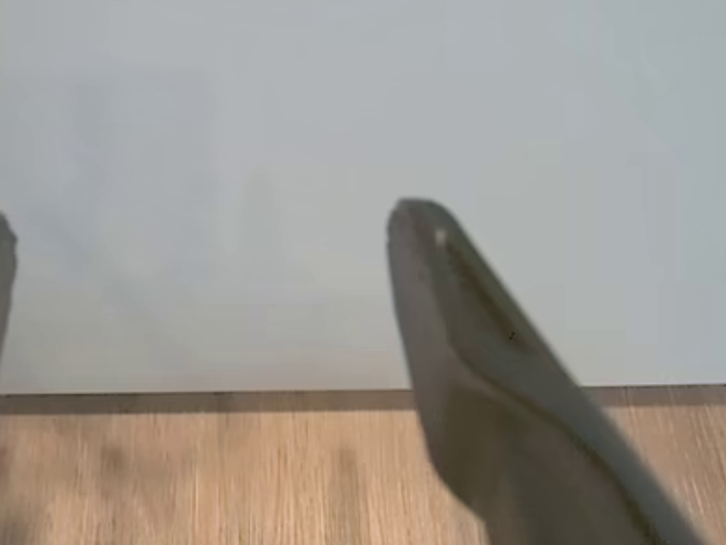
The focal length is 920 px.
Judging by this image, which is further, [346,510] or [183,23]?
[346,510]

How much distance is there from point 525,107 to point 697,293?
132 millimetres

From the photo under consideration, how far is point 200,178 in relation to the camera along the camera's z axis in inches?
9.10

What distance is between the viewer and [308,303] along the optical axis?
0.998 feet

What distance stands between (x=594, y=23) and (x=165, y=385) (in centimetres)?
22.5

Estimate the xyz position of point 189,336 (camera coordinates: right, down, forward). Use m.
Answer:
(-0.061, 0.023, 0.317)

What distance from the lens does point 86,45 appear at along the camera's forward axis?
181 mm

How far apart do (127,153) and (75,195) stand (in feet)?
0.080

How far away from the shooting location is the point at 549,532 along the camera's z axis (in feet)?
0.246

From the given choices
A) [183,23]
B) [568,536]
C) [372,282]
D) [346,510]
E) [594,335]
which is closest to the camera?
[568,536]

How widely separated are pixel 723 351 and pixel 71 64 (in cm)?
27.6

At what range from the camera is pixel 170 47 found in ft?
0.609

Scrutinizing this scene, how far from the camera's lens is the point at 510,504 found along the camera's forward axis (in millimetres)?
80

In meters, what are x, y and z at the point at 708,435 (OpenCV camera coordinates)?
(0.157, 0.074, 0.472)

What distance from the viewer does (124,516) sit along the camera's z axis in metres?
0.418

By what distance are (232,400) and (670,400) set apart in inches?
8.28

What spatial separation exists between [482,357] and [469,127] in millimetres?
147

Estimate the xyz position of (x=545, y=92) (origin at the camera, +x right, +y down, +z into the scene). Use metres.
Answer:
(0.041, -0.041, 0.215)

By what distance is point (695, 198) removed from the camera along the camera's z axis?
0.874 ft

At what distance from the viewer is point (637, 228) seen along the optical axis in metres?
0.280

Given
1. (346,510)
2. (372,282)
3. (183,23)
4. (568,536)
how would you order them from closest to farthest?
(568,536)
(183,23)
(372,282)
(346,510)
